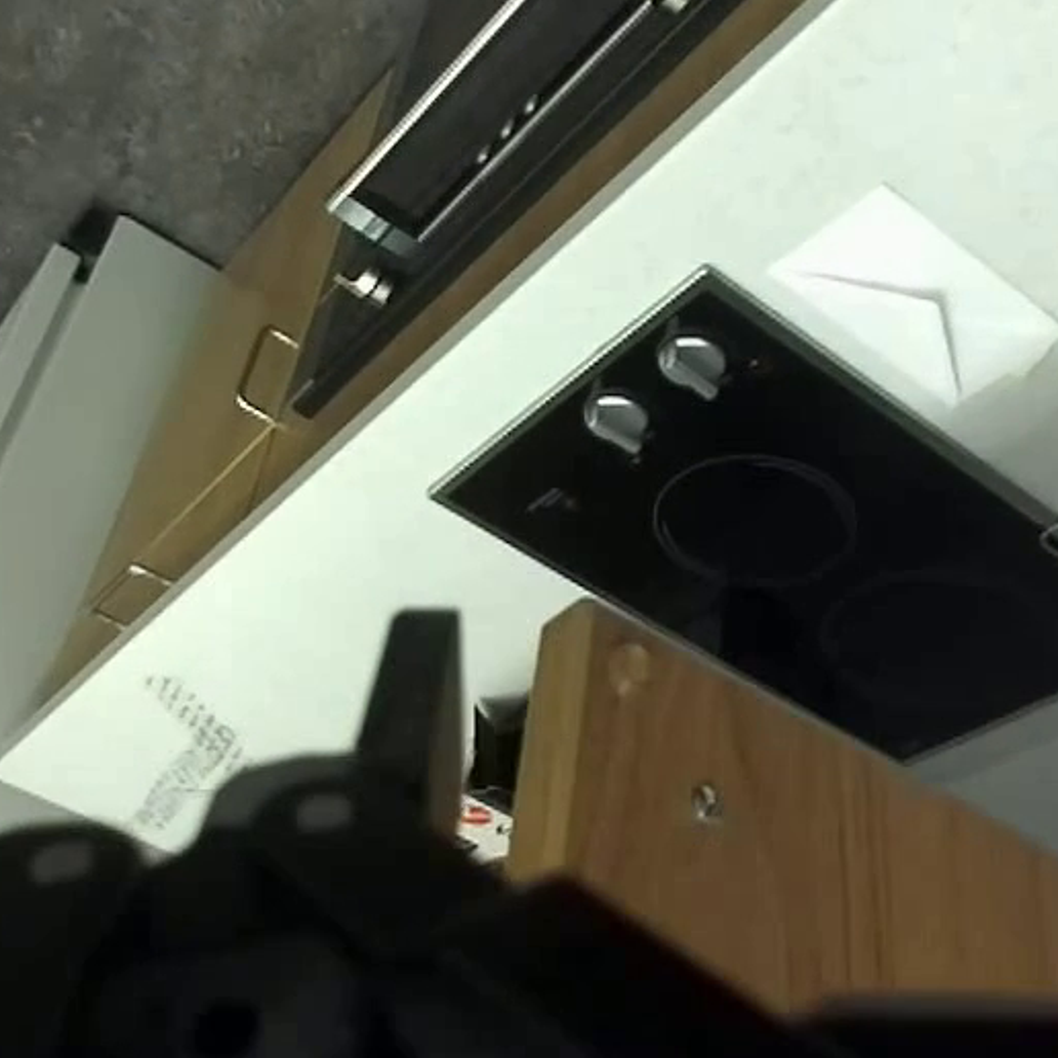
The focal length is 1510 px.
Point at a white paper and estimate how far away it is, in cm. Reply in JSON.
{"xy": [882, 273], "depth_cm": 87.9}
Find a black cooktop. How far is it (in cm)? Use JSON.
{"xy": [718, 478], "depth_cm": 100.6}
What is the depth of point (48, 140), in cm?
205.9
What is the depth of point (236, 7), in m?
1.867
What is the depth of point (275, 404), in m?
1.326
